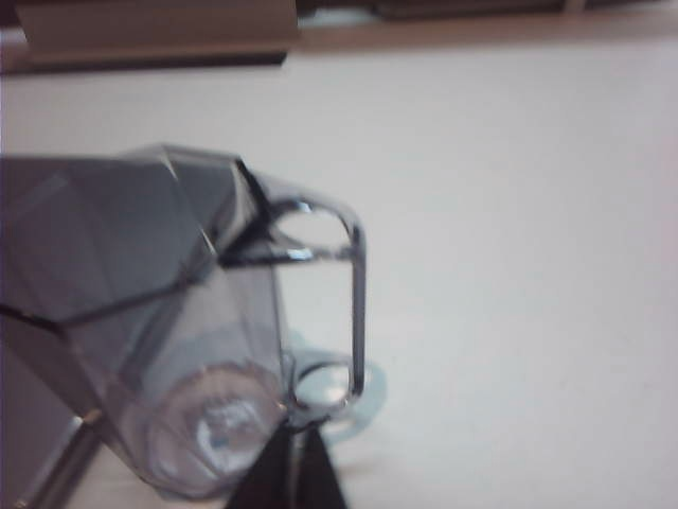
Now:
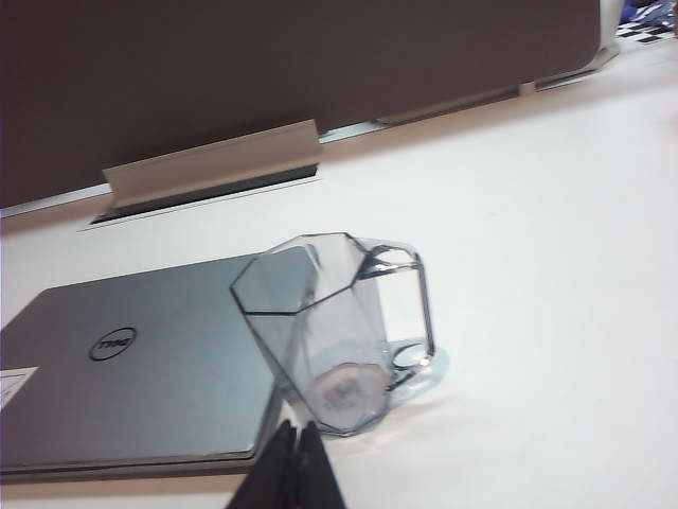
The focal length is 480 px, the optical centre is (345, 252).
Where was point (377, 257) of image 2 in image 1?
[279, 224]
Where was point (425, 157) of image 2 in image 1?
[426, 68]
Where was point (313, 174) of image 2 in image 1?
[277, 62]
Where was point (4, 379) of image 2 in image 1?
out of view
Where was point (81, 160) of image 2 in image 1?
out of view
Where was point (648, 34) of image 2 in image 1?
out of view
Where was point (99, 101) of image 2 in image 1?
out of view
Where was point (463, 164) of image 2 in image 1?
[474, 87]
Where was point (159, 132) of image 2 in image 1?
out of view
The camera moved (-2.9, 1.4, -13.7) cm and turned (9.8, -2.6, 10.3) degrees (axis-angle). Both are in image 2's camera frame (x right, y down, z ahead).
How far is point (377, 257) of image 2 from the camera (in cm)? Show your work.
In image 1: (279, 224)
Lens distortion: small
With the camera's turn undone = (279, 224) rotated by (-9.8, 2.6, -10.3) degrees = (304, 316)
Shift in x = 304 - 377 = -73 px
Pixels from centre = 304 - 345 = -41 px
Depth = (focal length * move right - pixels from centre * move ahead) / shift = (480 * (-2.9) - (-41) * (-13.7)) / (-73) = (-1392 - 561.7) / (-73) = -1953.7 / (-73) = 26.8 cm
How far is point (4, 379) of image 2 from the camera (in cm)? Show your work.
In image 1: out of view, so can't triangulate
Depth: about 40.6 cm
